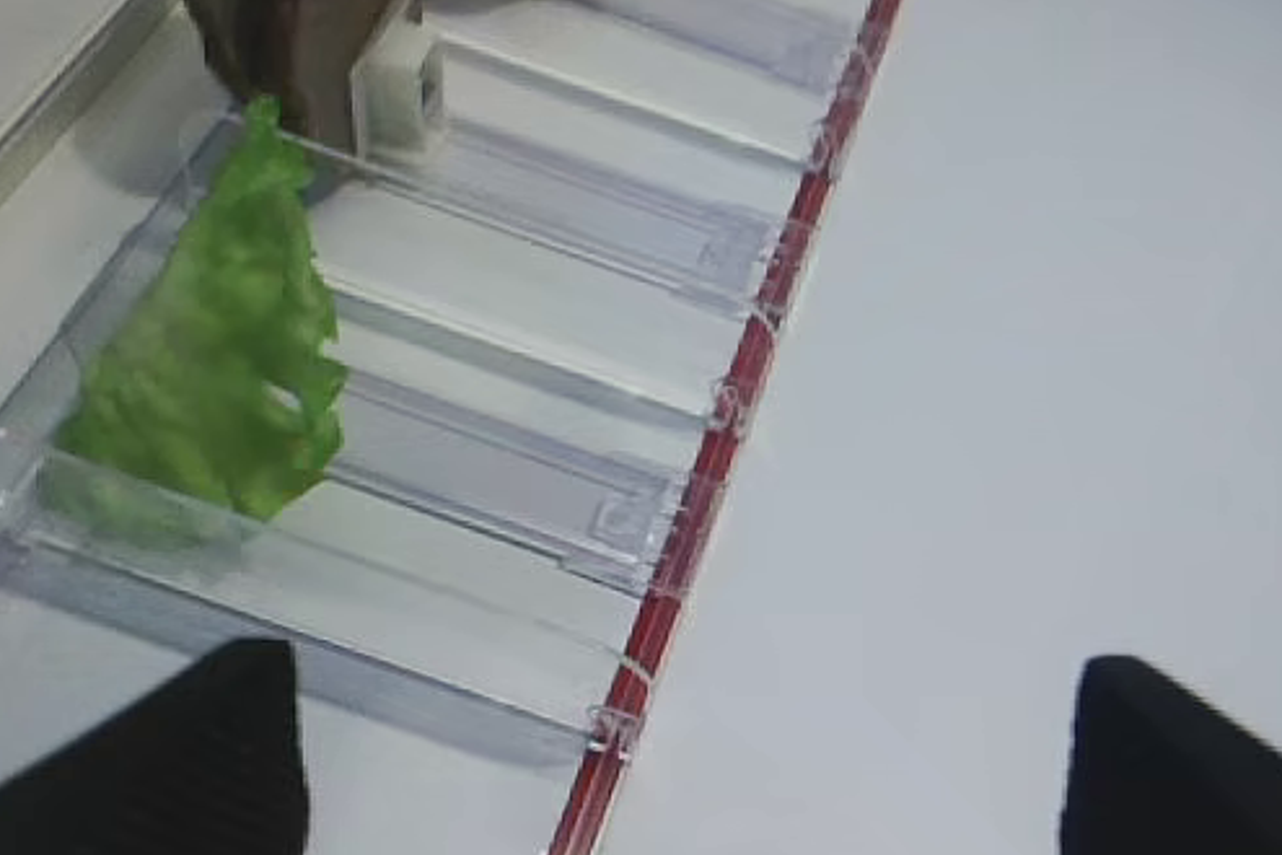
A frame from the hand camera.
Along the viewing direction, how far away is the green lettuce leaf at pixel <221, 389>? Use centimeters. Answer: Roughly 30.1cm
